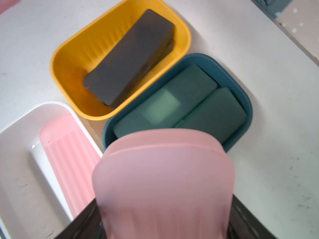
Q1. Along the viewing direction, how far away is the green tub near <108, 134>, in mm?
A1. roughly 225 mm

Q2. Range to the surface at <139, 69>, in mm?
A2. roughly 247 mm

Q3. Is the surface at <100, 166> at less than 50 mm from the camera? (yes/no)
A3. no

Q4. What depth does the camera see the surface at <253, 60> at, in mm?
A4. roughly 314 mm

Q5. Please report the distance between the lens and the surface at <314, 195>. Give it in mm.
A5. roughly 262 mm

Q6. whats closer to the camera the surface at <55, 178> or the surface at <275, 56>
A6. the surface at <55, 178>

Q7. Is the camera more than 100 mm away from the surface at <189, 96>? (yes/no)
A7. yes

